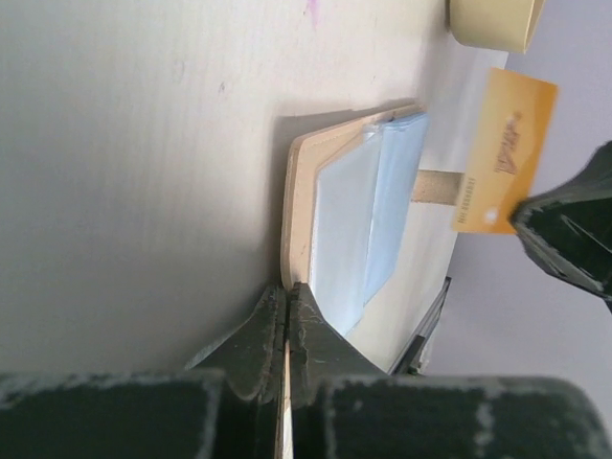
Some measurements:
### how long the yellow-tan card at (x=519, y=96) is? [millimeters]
Probably 86 millimeters.

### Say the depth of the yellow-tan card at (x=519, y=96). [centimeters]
About 23.7 centimeters from the camera.

